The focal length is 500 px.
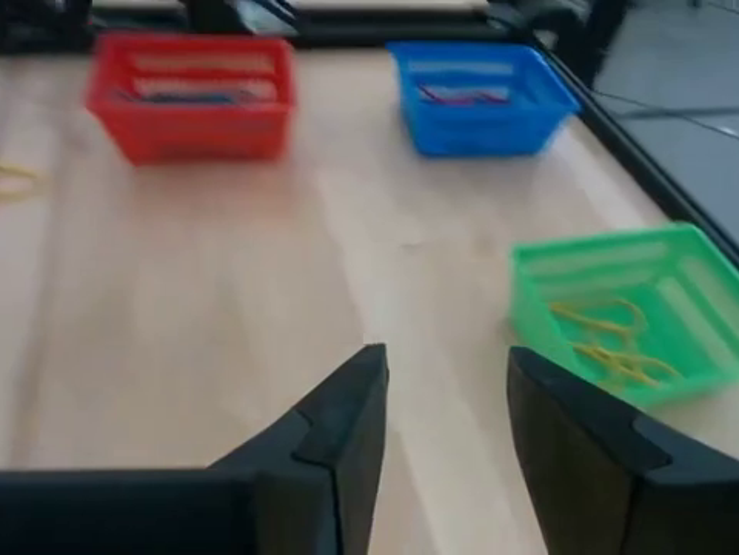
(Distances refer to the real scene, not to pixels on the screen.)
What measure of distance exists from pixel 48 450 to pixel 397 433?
0.593 feet

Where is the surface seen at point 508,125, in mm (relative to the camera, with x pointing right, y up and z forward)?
(124, 134, 434)

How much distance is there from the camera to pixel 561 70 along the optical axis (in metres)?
0.565

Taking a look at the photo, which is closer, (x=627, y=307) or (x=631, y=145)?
(x=627, y=307)

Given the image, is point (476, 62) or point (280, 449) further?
point (476, 62)

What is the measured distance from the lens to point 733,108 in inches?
95.69

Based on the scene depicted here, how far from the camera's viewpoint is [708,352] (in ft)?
1.068

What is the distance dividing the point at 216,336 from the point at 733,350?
33.5cm

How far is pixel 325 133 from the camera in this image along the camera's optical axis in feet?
1.524

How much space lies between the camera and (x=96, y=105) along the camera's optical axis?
36.3cm

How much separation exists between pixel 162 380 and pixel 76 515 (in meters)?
0.278

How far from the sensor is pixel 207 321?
1.054ft

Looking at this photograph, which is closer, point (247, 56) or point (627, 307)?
point (627, 307)

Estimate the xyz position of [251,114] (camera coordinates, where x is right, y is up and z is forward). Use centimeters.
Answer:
(-9.0, 12.5, 38.9)

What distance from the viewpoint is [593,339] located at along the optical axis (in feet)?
1.108

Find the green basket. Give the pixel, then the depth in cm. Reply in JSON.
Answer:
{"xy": [647, 315], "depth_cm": 35.5}

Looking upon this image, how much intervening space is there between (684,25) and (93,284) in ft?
12.964

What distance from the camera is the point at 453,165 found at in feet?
1.483
